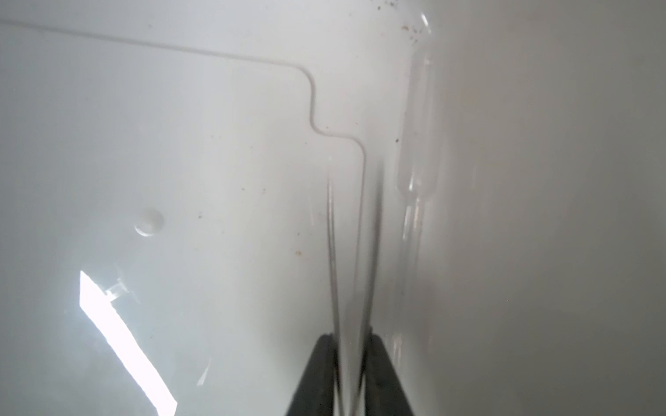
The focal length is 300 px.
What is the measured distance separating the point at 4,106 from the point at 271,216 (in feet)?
0.26

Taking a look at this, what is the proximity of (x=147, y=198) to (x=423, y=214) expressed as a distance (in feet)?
0.32

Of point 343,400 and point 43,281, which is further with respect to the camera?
point 343,400

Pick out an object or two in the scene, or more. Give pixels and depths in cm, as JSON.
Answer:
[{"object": "tweezers", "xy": [332, 245], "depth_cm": 11.3}]

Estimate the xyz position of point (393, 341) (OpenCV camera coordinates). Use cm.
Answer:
(2.5, 5.0, 12.2)

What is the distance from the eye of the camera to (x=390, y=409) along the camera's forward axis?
0.219 feet

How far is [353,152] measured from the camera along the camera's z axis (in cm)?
10.7

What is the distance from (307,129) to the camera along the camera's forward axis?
0.10 metres

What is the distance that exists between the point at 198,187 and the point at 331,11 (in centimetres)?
7.1

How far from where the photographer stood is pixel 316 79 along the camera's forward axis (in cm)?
10.0

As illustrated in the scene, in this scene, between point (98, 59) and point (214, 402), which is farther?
point (214, 402)

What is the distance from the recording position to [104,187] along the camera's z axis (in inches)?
3.72

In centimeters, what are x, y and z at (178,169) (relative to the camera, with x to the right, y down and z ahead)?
(-4.9, -1.2, 9.7)

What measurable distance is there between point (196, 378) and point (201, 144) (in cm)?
7.7

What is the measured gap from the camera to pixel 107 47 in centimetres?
8.8

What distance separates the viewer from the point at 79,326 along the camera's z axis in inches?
3.98

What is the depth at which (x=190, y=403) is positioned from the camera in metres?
0.11

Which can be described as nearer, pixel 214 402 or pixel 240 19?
pixel 240 19
